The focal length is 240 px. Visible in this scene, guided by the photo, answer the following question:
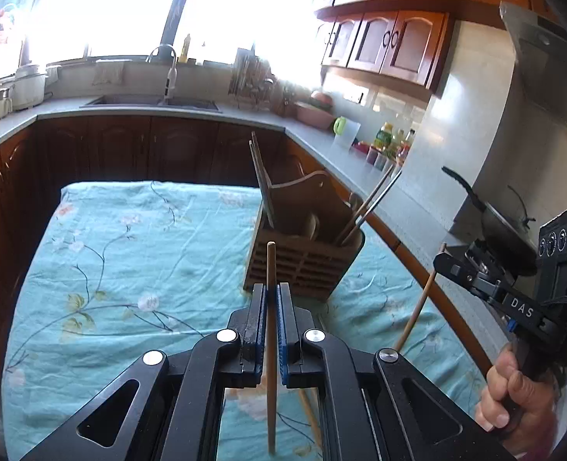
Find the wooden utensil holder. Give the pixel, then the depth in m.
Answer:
(302, 262), 0.324 m

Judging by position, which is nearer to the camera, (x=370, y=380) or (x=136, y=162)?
(x=370, y=380)

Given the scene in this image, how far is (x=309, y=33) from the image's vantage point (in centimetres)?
138.4

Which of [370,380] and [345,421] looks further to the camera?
[370,380]

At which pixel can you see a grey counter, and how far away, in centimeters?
[187,112], 98.4 centimeters

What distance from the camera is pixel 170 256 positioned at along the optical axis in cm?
35.1

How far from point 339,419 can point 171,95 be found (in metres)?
1.64

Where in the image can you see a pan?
(500,223)

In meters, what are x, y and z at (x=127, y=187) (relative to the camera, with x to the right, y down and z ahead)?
(-0.346, -0.097, 0.444)

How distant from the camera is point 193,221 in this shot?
0.44 meters

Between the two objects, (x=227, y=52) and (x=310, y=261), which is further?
(x=227, y=52)

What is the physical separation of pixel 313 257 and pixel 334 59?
4.763ft

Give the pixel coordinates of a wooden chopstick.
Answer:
[270,268]

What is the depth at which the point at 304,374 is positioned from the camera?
0.07 metres

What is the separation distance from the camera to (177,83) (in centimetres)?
124.0

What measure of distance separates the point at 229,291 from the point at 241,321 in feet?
0.85

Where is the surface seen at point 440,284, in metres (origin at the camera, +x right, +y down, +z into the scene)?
(0.376, 0.128, 0.471)

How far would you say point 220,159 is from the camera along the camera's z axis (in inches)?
47.66

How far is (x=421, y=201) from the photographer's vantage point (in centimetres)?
83.9

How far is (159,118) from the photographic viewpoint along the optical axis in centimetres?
94.7

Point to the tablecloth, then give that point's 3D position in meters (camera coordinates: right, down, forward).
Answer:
[133,253], at (-0.238, 0.037, 0.324)

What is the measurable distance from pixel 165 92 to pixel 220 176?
0.69 m
